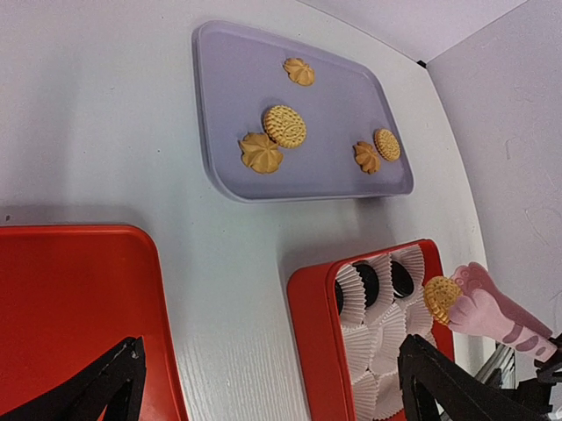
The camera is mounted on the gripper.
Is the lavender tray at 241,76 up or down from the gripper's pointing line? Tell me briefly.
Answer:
It's up in the gripper's frame.
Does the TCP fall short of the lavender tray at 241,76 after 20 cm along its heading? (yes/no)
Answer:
Yes
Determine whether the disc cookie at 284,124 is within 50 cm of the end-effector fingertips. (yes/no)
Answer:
Yes
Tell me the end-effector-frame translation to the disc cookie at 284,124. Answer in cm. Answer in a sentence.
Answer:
Move the gripper 1.1 cm to the right, 3.4 cm up and 24.3 cm forward.
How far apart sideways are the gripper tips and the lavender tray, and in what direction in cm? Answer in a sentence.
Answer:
The horizontal offset in the image from the tool tip to the lavender tray is 3.5 cm to the left.
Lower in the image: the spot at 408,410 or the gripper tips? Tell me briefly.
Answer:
The spot at 408,410 is lower in the image.
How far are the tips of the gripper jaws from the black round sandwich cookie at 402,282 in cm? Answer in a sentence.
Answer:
The separation between the fingertips and the black round sandwich cookie at 402,282 measures 26.9 cm.
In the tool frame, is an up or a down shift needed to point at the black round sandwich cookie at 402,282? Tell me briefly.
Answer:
It's down.
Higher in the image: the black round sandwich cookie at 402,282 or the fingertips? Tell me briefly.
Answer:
In the image, the black round sandwich cookie at 402,282 appears higher than the fingertips.
